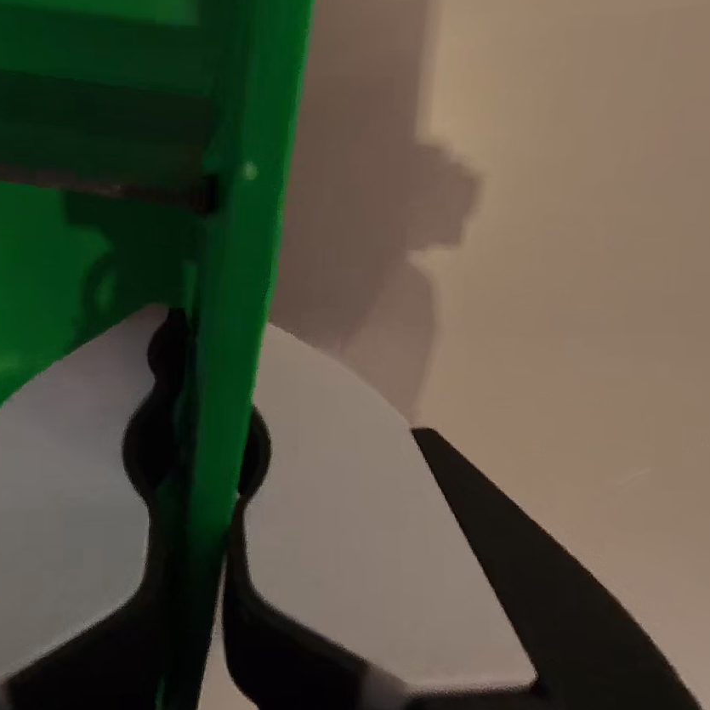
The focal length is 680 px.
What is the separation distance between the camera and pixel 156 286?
6.34 inches

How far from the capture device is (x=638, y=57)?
15.6cm

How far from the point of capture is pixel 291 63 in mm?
68

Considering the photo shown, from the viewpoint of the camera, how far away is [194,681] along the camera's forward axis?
0.101 meters

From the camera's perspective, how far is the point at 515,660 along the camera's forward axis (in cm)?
7.2

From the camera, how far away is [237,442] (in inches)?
3.31

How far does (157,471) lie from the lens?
0.335 feet

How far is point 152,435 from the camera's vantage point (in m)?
0.098

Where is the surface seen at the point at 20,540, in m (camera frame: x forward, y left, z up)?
(0.072, 0.040, -0.022)

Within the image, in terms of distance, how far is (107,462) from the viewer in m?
0.085
